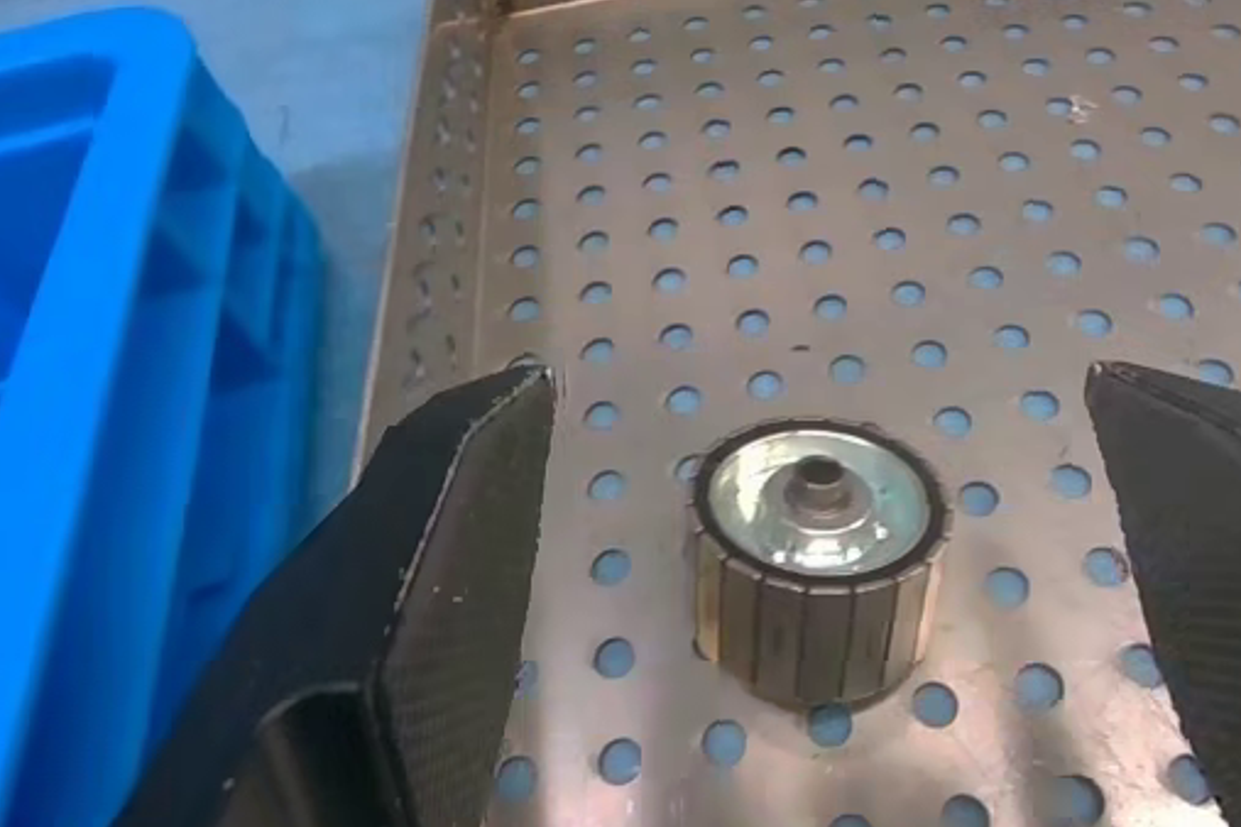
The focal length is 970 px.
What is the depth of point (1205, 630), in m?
0.080
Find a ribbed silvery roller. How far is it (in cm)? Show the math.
Location: (821, 522)
Endpoints: (821, 422), (821, 700)
Size in the image = 700 − 422 = 278 px
True size ≈ 3.9 cm
Depth = focal length × true size / size in the image = 970 × 3.9 / 278 = 13.6 cm
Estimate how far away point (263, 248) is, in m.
0.169
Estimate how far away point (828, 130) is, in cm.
21.6
